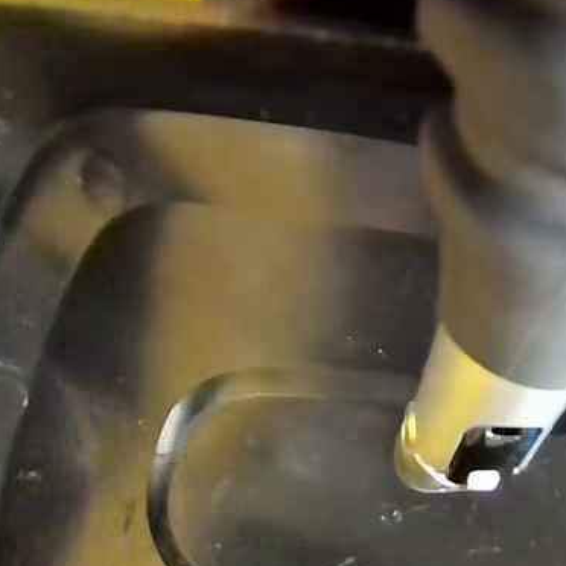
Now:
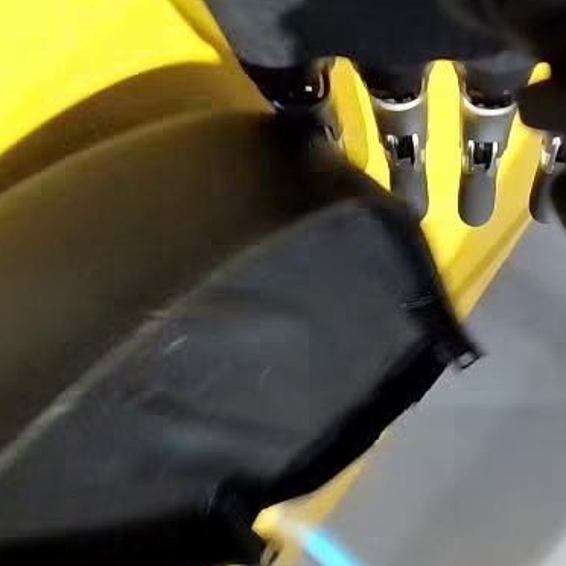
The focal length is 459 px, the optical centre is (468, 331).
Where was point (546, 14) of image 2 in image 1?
on the gripper
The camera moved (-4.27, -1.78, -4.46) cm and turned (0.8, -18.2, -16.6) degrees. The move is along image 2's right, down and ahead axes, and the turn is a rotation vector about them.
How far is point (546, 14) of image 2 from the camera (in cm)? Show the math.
In image 1: it moves with the camera, so can't triangulate
Depth ≈ 5.2 cm
